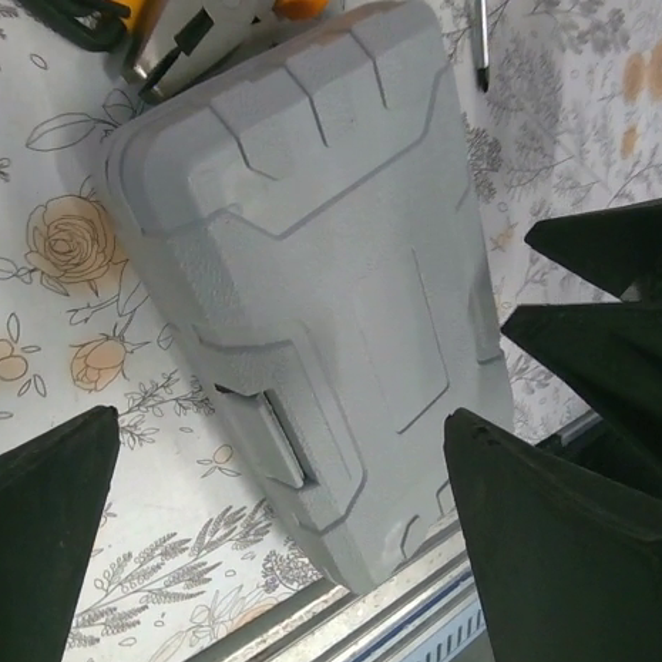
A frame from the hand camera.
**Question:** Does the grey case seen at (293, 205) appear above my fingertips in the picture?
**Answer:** yes

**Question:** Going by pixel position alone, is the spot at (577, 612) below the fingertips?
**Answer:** yes

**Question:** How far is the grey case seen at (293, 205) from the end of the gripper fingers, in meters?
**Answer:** 0.058

